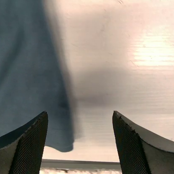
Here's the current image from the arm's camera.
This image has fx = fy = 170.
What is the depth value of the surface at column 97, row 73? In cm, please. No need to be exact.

15 cm

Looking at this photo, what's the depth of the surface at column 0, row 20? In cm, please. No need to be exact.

14 cm

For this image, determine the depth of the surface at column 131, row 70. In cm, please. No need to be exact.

15 cm

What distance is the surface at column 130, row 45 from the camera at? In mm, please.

141 mm

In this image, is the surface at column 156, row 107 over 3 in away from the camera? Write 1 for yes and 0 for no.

1

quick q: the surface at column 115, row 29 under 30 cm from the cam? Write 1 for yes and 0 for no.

1

